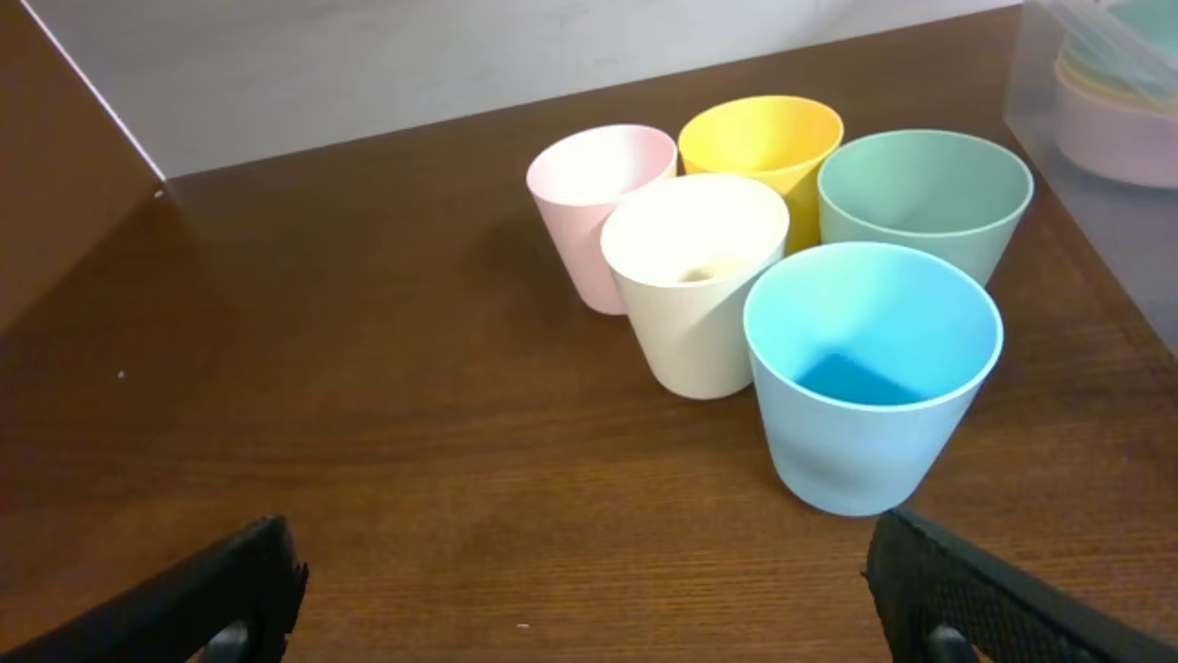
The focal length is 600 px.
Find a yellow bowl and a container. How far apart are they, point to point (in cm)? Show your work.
Yellow bowl: pixel (766, 139), depth ≈ 32.1 cm
Container: pixel (1094, 70), depth ≈ 29.9 cm
Difference in the image plane ≈ 16.3 cm
Depth difference = 32.1 − 29.9 = 2.2 cm
Straight-line distance = √(difference in the image plane² + depth difference²) = √(16.3² + 2.2²) = 16.4 cm
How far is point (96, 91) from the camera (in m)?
0.61
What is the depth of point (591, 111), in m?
0.55
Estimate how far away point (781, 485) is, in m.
0.25
